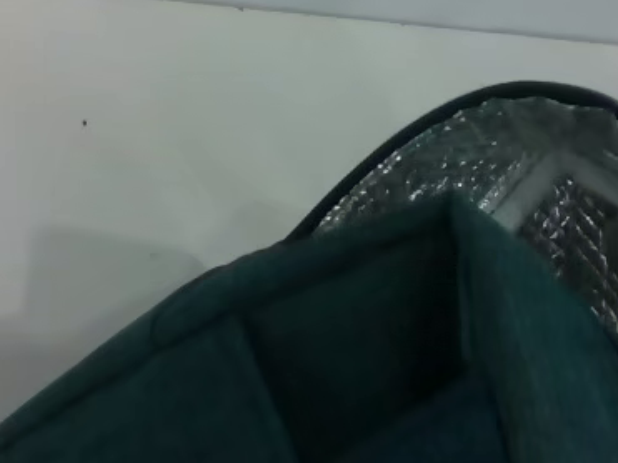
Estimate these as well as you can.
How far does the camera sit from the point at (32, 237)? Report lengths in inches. approximately 13.2 inches
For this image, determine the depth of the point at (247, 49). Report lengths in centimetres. approximately 47.3 centimetres
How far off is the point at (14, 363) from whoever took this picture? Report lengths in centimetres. approximately 30.4 centimetres
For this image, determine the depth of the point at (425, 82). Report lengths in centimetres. approximately 56.3 centimetres
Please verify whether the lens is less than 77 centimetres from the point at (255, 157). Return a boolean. true
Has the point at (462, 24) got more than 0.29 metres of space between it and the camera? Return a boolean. true
